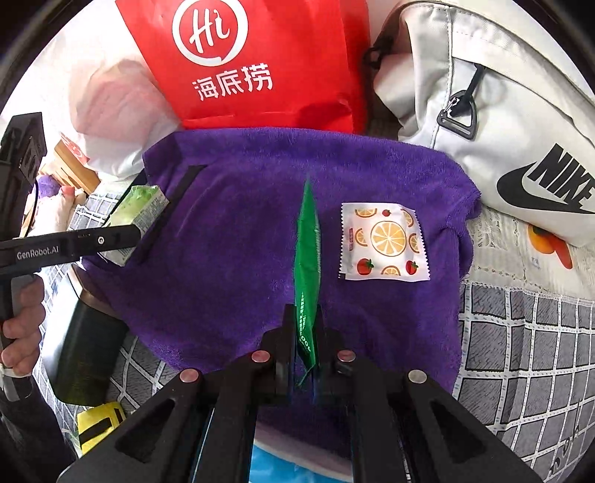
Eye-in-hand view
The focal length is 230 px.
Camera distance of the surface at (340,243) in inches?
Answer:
The surface at (340,243) sits about 6.5 in away.
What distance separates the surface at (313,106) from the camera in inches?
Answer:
Somewhere near 6.8 in.
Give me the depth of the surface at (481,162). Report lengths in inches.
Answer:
Approximately 5.1 in.
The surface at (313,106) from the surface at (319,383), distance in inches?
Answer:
It's about 7.9 in.
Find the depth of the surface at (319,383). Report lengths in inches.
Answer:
Maybe 2.6 in.
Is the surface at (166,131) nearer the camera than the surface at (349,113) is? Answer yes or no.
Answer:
No.
